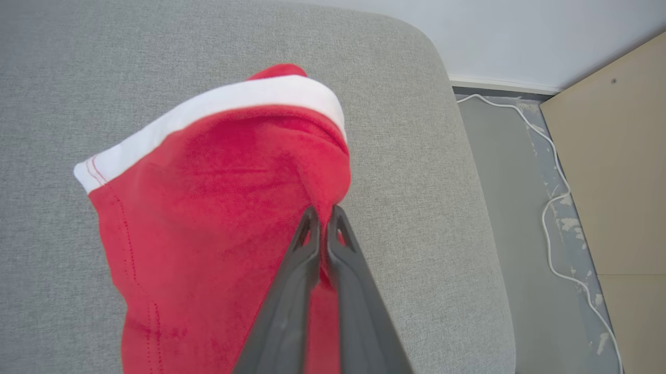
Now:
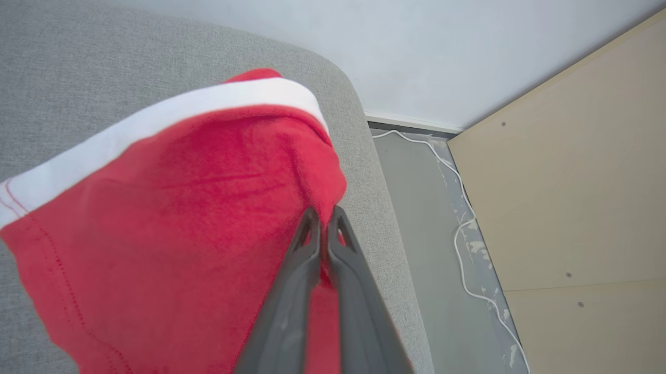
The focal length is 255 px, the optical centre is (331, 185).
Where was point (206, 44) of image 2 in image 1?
[300, 24]
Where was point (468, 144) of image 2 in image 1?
[563, 107]
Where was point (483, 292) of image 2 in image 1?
[572, 273]
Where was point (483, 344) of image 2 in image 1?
[568, 326]
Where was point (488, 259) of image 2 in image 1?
[582, 239]
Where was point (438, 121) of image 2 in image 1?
[530, 82]
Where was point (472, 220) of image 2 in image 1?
[566, 195]
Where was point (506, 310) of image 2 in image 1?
[598, 295]
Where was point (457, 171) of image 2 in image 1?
[550, 139]
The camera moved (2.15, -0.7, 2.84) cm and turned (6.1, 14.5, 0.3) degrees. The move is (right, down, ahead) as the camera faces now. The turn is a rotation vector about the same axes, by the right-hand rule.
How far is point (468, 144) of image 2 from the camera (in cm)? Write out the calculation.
Same point in image 1: (563, 107)
Lens distortion: too large to triangulate
Estimated depth ≈ 93.4 cm
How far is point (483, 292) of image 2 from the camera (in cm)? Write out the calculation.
Same point in image 1: (572, 273)
Lens distortion: too large to triangulate
Estimated depth ≈ 77.5 cm
